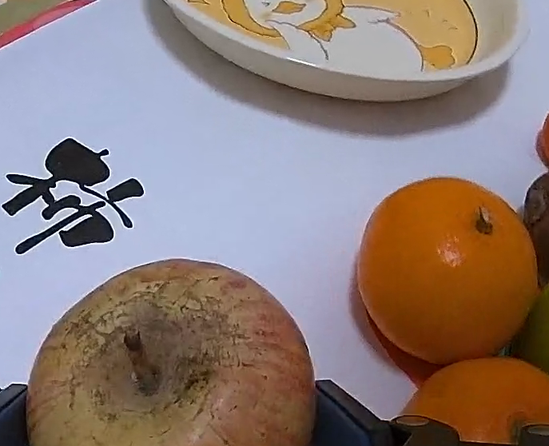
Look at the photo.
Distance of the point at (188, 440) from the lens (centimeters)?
11.0
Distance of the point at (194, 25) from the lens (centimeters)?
24.0
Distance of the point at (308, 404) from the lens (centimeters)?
12.5
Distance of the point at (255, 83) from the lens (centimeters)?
26.4
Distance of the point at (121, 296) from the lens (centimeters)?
13.2
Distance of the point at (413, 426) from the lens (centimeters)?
10.6
